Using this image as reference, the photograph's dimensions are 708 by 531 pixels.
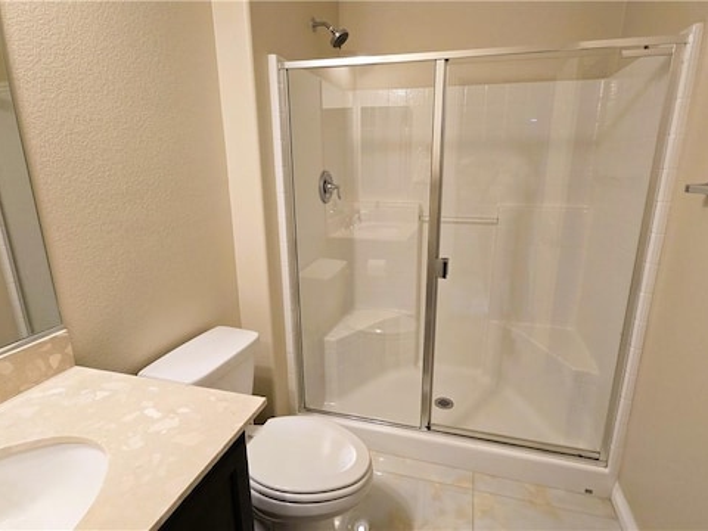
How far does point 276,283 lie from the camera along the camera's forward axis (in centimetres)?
185

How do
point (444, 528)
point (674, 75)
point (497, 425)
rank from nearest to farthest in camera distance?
point (674, 75) < point (444, 528) < point (497, 425)

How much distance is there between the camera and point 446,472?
5.96 ft

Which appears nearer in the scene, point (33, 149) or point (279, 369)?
point (33, 149)

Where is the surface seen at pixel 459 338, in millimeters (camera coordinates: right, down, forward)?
(629, 431, 2307)

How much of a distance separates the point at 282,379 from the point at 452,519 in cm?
97

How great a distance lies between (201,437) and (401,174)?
1818 mm

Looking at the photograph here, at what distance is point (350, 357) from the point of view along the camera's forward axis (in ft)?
7.27

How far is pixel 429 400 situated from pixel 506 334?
2.14 ft

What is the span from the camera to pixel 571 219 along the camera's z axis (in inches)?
82.1

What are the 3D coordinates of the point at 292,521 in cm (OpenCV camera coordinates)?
(-18, 77, 121)

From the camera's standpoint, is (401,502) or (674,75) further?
(401,502)

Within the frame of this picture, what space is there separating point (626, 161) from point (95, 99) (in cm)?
194

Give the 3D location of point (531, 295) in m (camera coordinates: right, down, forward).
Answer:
(1.03, 0.17, 2.23)

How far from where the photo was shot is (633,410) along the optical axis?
1534 mm

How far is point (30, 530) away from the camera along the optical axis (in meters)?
0.76

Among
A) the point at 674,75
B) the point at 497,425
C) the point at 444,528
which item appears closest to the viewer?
the point at 674,75

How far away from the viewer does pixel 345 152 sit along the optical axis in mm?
2321

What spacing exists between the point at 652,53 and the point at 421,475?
1.92 m

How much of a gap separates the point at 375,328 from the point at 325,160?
998 millimetres

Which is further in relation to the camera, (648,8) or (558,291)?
(558,291)

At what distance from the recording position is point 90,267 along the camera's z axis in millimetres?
1127

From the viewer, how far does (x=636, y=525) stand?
1436 millimetres
